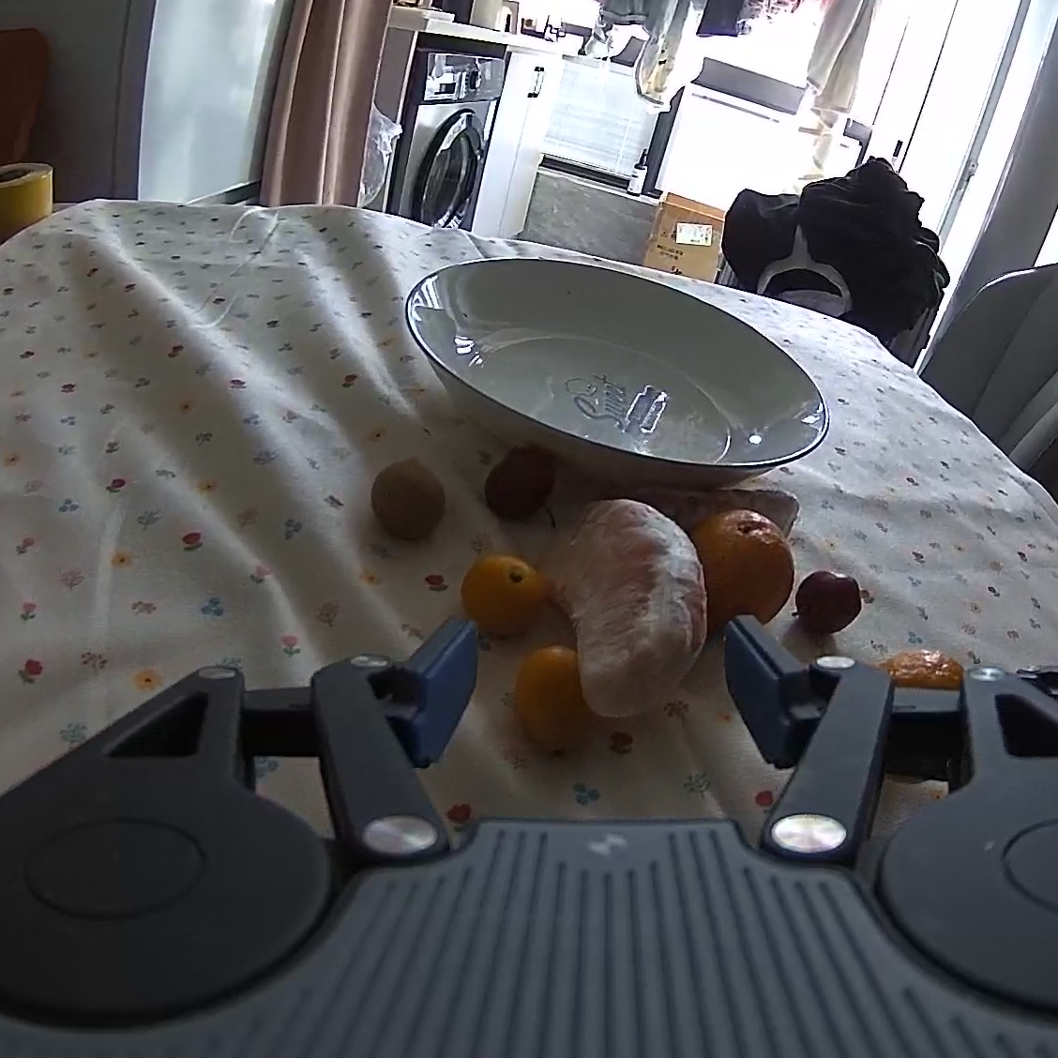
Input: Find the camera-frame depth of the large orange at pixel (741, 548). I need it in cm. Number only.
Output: 22.4
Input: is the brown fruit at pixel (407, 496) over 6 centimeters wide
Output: No.
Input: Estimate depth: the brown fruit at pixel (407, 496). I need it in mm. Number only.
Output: 225
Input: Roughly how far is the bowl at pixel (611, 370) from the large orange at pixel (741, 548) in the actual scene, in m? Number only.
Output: 0.169
